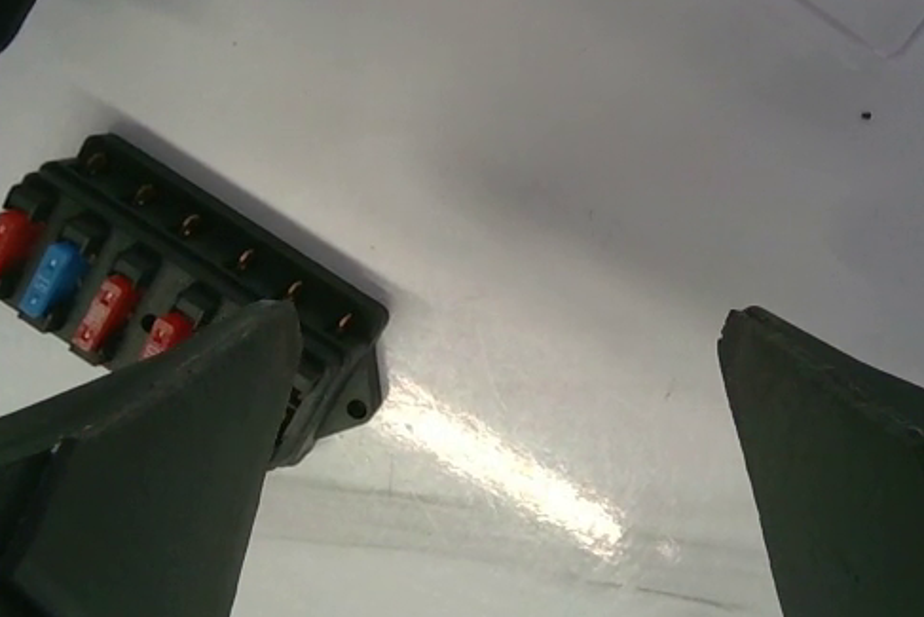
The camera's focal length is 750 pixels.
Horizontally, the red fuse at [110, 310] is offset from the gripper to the left.
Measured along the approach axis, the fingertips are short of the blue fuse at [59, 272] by 2.2 centimetres.
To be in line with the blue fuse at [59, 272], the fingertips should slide 10.3 centimetres left.
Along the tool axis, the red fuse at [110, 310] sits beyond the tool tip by 1.5 centimetres.
